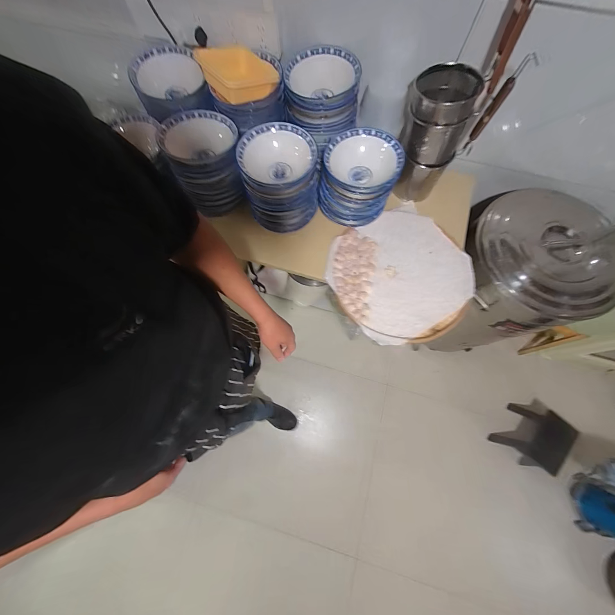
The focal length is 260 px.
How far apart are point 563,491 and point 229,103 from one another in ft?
6.612

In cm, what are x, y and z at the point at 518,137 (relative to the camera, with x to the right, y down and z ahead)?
(65.9, -53.0, 81.8)

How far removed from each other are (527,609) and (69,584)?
218.9cm

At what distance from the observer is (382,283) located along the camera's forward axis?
2.511ft

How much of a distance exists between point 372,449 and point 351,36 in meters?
1.594

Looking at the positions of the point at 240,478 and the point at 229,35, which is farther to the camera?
the point at 240,478

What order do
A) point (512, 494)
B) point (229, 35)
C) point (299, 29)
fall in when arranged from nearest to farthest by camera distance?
point (229, 35) → point (299, 29) → point (512, 494)

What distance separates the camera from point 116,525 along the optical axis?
1510mm

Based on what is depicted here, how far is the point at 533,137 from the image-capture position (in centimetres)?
80.6

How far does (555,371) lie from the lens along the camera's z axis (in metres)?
1.396

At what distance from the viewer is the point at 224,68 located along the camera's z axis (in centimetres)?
67.7

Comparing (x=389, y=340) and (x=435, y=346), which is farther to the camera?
(x=435, y=346)

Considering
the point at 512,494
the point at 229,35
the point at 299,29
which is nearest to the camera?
the point at 229,35

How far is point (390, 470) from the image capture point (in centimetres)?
135.4

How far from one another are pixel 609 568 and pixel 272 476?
1.460 meters

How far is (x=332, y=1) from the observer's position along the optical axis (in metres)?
0.603

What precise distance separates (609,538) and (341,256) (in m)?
1.665

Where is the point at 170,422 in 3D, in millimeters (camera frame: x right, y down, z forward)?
(-186, 156, 355)

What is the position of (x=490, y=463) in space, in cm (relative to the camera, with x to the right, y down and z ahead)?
(90.1, 77.0, 129.3)

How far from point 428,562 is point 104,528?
5.722 feet

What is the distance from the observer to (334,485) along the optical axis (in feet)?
4.277

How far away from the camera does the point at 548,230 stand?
0.758 m

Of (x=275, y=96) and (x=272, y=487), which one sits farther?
(x=272, y=487)
